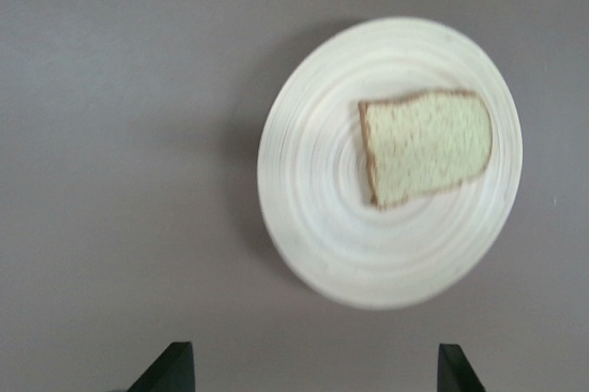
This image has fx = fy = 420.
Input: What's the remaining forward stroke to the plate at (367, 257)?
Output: 31.5 cm
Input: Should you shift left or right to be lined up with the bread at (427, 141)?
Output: Right
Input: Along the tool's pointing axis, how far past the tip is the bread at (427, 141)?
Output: 29.5 cm
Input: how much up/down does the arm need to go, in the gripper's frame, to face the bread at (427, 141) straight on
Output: 11.2 cm up
